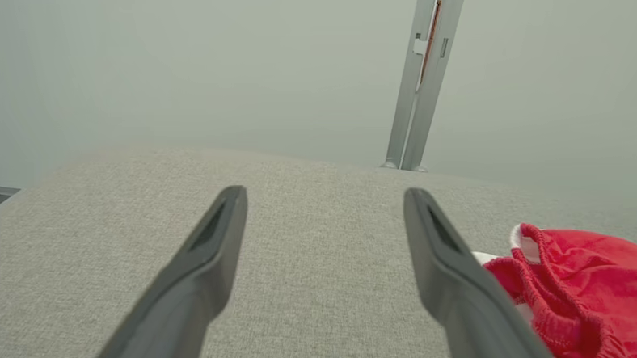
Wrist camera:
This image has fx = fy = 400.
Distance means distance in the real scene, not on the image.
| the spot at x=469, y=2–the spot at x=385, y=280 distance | 23.4 inches |
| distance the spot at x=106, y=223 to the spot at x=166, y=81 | 20.1 inches |
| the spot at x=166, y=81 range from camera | 30.7 inches |
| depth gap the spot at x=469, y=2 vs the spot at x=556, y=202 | 8.9 inches |
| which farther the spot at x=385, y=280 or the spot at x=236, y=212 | the spot at x=385, y=280 |
